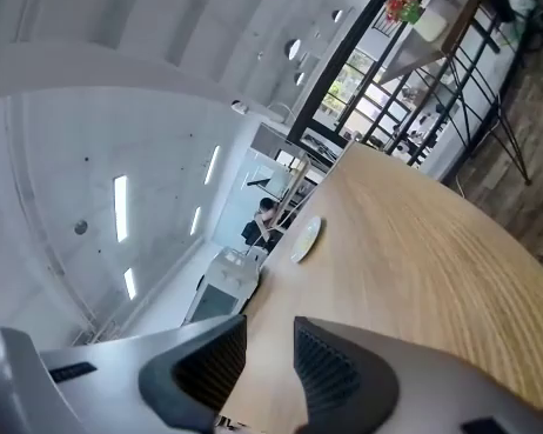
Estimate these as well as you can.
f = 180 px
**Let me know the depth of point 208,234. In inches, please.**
Looks like 281.2 inches.

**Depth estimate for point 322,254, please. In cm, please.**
Somewhere near 38.0 centimetres.

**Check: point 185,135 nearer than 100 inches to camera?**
no

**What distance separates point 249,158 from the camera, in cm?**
577.2 centimetres.

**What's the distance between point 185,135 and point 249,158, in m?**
Estimated: 2.139 metres.

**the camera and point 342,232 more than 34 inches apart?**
no

